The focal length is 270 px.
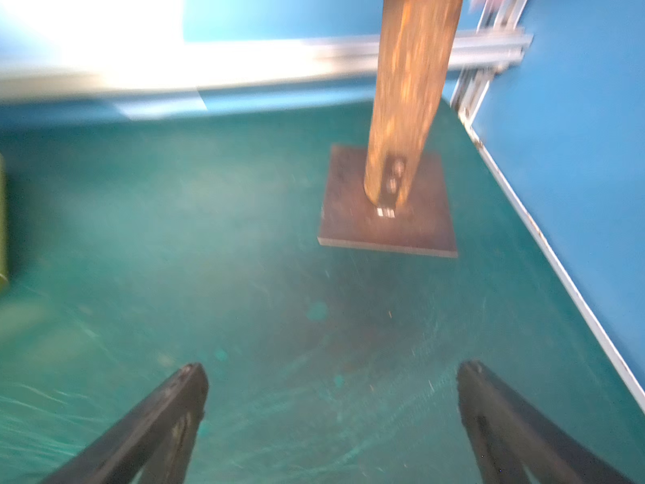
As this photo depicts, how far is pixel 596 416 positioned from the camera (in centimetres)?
21.1

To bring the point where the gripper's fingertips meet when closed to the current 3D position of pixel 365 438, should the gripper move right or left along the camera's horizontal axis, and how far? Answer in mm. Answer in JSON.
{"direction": "right", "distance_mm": 30}

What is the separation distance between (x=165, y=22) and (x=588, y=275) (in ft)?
1.783

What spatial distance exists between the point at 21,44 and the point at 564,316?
2.166 ft

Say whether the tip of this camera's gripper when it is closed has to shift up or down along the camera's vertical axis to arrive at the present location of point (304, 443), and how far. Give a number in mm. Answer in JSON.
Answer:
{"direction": "down", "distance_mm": 89}

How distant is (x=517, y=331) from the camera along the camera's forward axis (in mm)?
244

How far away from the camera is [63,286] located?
0.873ft

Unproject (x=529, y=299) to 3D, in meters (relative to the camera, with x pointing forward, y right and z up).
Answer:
(0.259, 0.198, -0.050)

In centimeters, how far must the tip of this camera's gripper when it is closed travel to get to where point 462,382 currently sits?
4.9

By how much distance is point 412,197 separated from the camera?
320 mm

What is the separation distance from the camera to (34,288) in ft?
0.872

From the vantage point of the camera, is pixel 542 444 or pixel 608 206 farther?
pixel 608 206

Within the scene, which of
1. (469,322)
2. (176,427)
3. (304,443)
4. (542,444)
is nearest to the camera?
(542,444)

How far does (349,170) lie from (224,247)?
0.577 feet

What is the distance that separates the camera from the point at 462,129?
39.3cm

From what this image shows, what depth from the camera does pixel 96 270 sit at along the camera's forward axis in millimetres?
276

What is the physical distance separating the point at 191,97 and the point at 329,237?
0.307 meters

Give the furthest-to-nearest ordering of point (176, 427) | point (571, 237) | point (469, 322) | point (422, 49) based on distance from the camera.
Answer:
point (571, 237) > point (469, 322) > point (422, 49) > point (176, 427)

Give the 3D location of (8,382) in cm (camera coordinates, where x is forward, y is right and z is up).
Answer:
(22.5, -25.3, -10.5)

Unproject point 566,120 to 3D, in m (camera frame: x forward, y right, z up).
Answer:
(0.289, 0.267, 0.124)

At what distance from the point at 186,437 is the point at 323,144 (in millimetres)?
343

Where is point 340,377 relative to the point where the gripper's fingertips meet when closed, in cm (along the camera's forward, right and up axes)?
(12.8, 1.3, -5.5)

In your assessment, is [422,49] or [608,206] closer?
[422,49]

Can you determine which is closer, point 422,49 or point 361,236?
point 422,49

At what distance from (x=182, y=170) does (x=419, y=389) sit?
1.145 ft

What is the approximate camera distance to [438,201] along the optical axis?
0.318 metres

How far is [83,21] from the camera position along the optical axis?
31.4 cm
